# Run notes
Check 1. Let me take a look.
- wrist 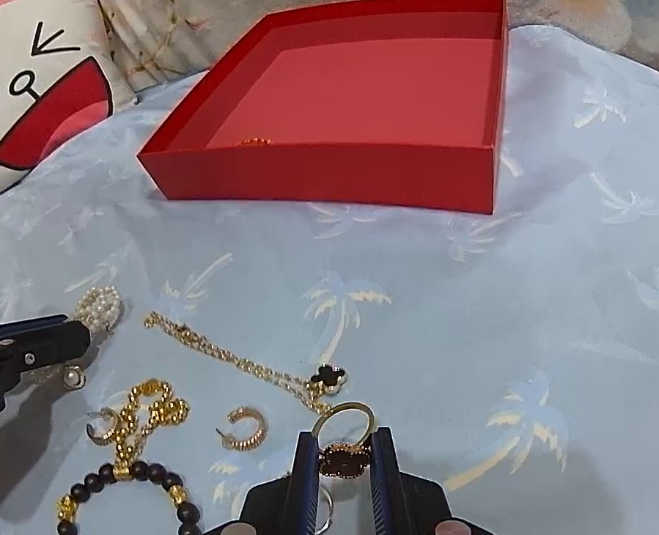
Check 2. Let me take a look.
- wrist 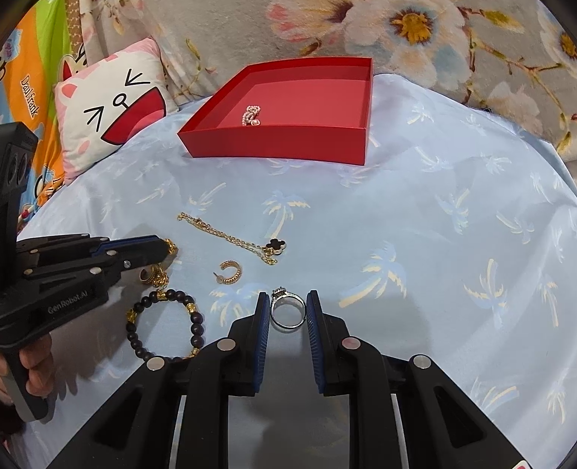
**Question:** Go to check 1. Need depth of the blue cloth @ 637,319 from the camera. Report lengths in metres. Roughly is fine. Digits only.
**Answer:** 0.17

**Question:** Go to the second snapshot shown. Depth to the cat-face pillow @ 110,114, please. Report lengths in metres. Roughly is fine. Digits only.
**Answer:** 0.39

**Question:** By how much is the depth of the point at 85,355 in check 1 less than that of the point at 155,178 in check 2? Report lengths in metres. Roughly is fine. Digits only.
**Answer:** 0.07

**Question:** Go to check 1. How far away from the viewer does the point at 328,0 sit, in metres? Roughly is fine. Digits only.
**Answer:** 0.44

